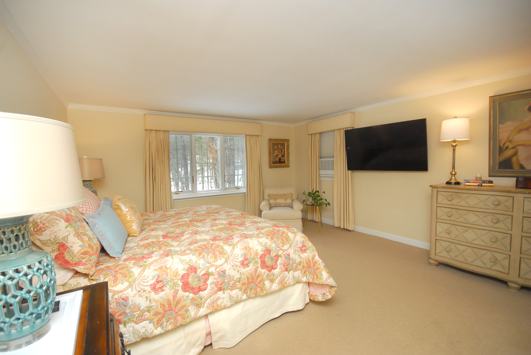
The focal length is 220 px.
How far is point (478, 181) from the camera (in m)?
2.804
